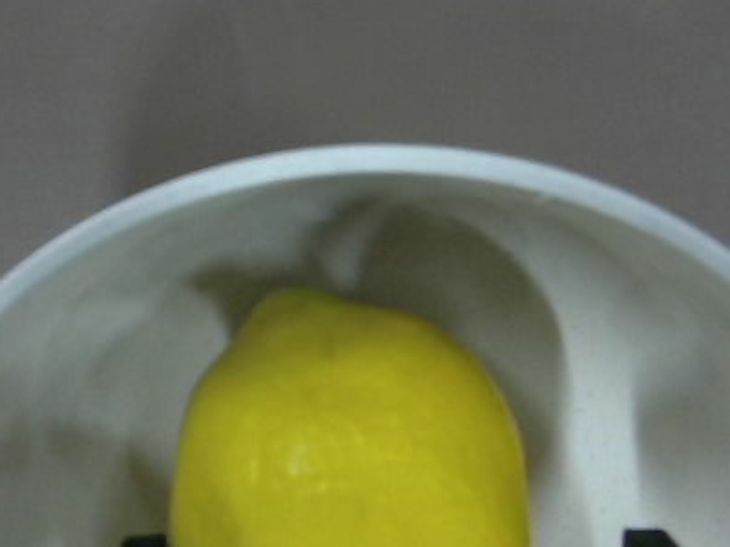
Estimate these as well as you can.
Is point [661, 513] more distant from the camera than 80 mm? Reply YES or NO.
YES
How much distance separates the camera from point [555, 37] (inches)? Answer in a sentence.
Point [555, 37] has a depth from the camera of 6.6 in.
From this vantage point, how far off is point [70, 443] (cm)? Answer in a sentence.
Looking through the camera, point [70, 443] is about 15.7 cm away.
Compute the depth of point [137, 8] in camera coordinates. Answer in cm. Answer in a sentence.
From where the picture was taken, point [137, 8] is about 16.4 cm away.
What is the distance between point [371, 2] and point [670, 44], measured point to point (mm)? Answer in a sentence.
The distance from point [371, 2] to point [670, 44] is 59 mm.
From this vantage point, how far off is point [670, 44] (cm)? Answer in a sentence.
Seen from the camera, point [670, 44] lies at a depth of 16.8 cm.
